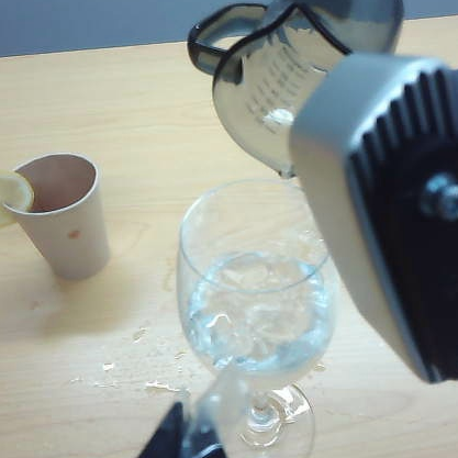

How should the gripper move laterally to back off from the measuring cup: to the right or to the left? left
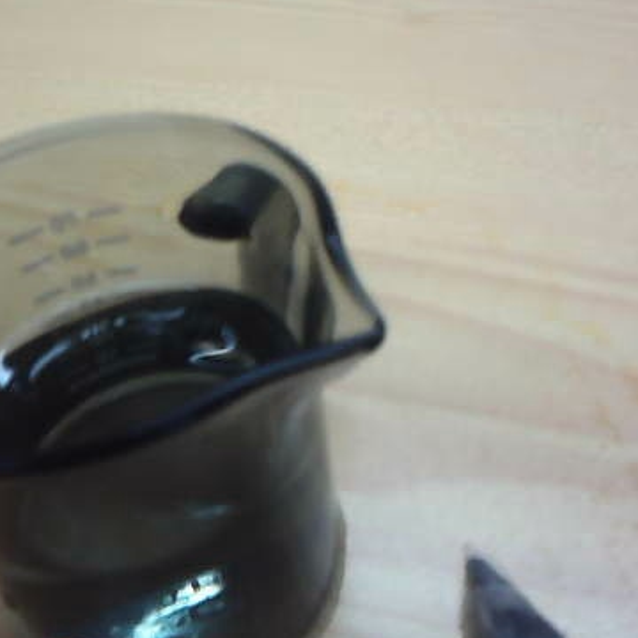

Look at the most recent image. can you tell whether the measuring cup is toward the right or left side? left
